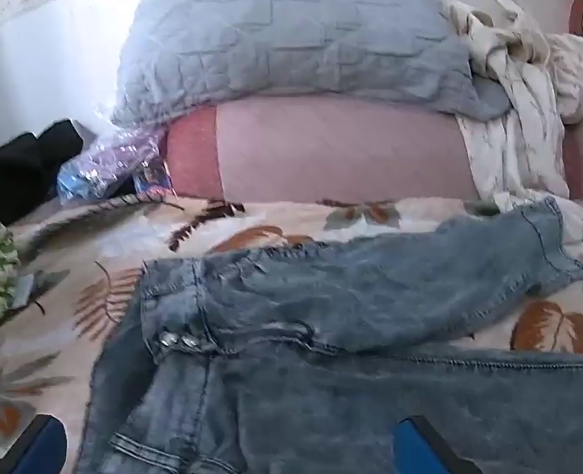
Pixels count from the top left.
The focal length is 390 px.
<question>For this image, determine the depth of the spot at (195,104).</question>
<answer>Approx. 0.625 m.</answer>
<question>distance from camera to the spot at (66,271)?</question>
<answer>Approx. 0.493 m.</answer>
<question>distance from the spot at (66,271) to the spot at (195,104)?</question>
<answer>Approx. 0.347 m.</answer>
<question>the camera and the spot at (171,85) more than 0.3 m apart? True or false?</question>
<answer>True.</answer>
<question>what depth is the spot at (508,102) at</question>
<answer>Approx. 0.583 m.</answer>
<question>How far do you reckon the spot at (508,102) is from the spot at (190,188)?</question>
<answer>Approx. 0.588 m.</answer>
